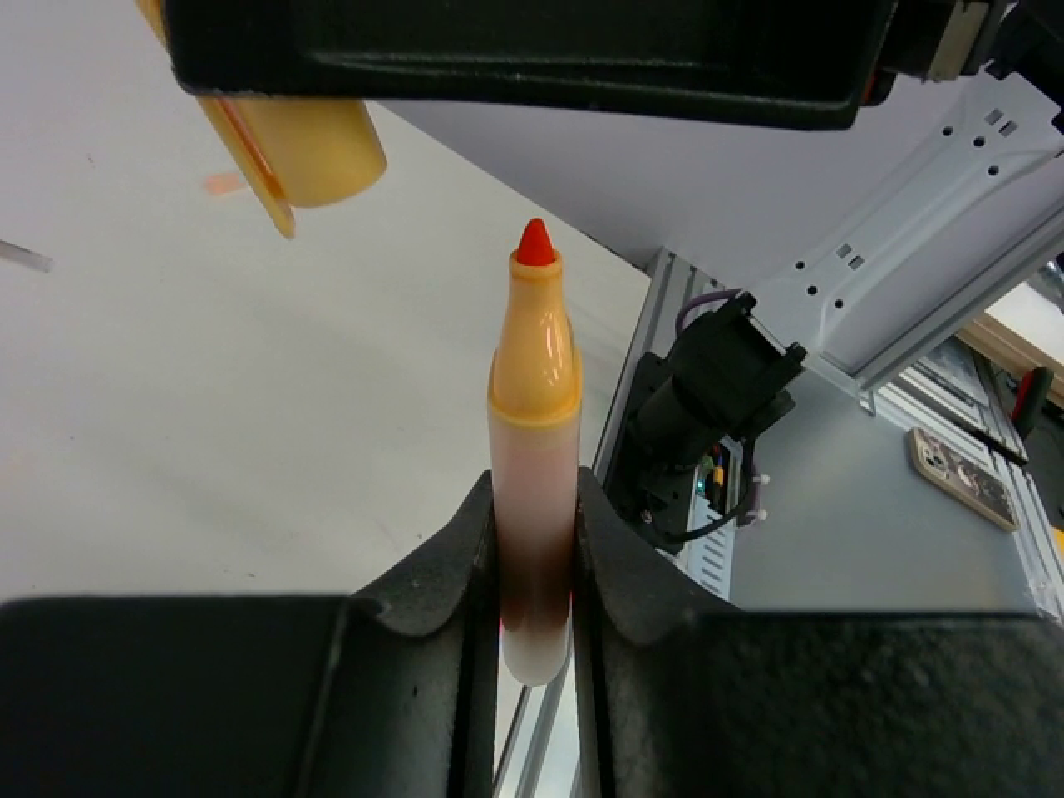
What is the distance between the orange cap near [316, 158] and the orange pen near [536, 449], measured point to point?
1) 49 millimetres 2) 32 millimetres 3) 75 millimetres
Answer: 1
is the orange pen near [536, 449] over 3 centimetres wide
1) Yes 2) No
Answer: 2
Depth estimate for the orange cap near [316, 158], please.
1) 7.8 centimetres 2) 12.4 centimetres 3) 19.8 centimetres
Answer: 1
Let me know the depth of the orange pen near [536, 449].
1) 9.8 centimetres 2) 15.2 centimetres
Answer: 1
